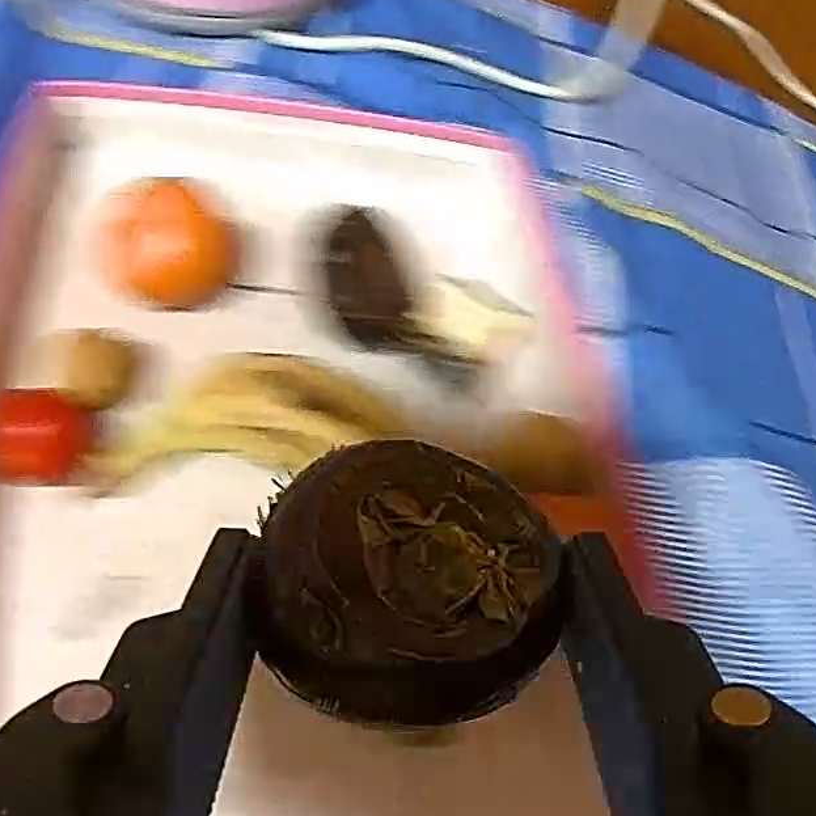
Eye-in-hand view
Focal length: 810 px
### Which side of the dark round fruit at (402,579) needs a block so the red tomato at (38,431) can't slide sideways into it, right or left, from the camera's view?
left

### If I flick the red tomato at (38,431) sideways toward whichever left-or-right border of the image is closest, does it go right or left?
left

